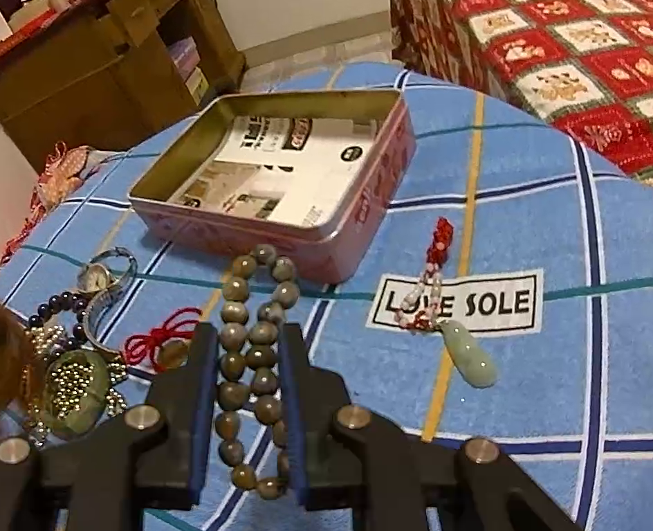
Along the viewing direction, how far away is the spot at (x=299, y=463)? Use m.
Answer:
0.074 m
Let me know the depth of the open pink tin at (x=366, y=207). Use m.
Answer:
0.264 m
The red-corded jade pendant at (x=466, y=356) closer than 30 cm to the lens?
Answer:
yes
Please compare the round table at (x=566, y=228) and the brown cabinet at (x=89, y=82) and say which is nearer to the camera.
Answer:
the round table
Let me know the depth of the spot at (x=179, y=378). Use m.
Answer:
0.092 m
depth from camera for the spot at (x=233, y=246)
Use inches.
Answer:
11.4 in
